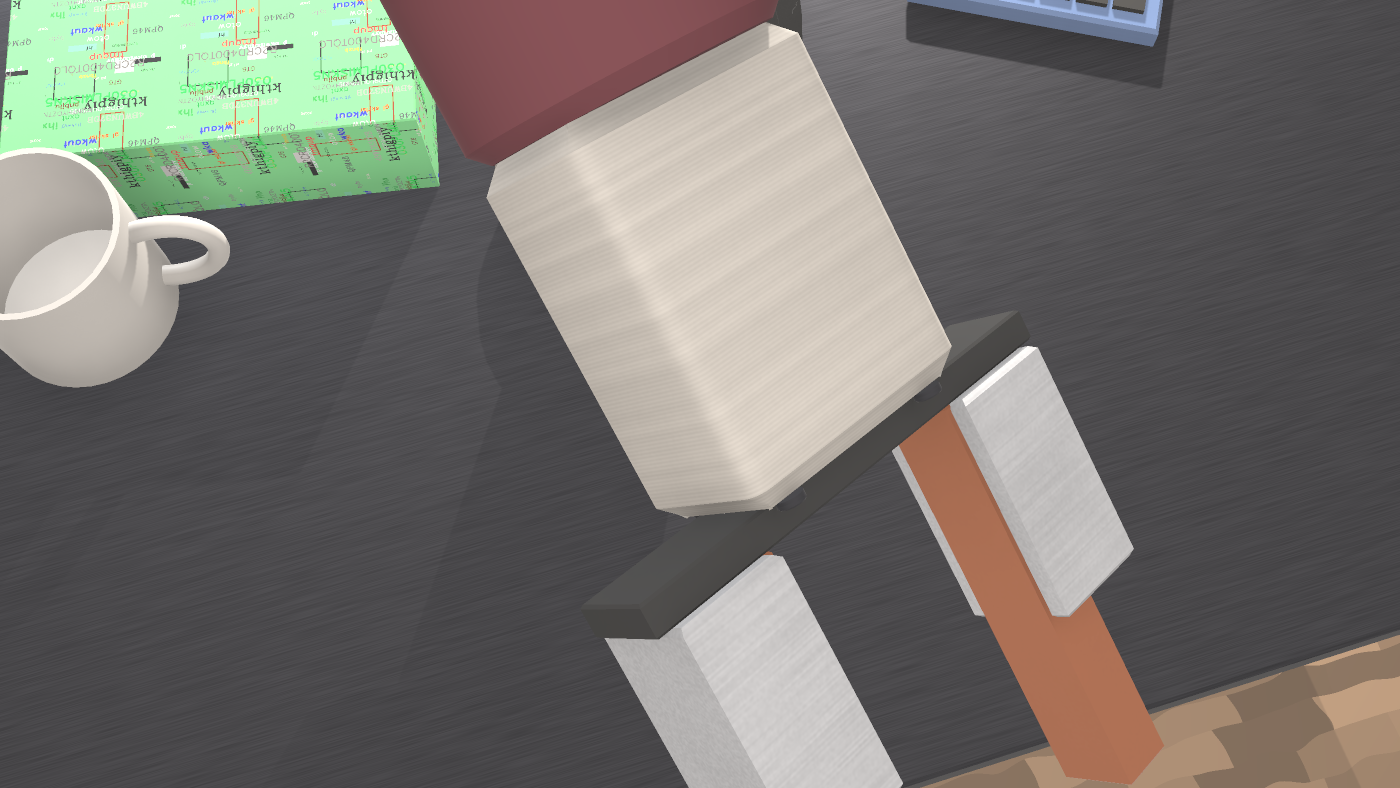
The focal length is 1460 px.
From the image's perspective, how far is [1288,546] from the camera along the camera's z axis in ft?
2.165

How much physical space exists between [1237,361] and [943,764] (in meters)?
0.241

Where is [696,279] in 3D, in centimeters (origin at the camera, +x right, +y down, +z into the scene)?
(-0.1, -1.7, 21.1)

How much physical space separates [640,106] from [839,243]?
0.039 metres

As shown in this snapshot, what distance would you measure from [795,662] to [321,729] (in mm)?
467

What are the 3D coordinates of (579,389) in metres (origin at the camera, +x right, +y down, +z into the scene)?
(-0.057, -0.002, 0.693)

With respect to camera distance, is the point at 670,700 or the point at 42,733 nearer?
the point at 670,700

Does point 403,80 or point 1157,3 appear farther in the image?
point 1157,3

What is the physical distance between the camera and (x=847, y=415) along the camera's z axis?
223 millimetres

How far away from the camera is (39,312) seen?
2.059 ft

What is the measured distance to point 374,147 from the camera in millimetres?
696

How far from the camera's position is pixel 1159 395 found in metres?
0.688

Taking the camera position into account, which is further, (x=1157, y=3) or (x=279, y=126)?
(x=1157, y=3)

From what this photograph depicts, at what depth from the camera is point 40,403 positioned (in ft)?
2.277

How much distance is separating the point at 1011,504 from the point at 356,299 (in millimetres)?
520

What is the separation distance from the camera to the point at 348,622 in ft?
2.140

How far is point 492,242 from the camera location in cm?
72.4
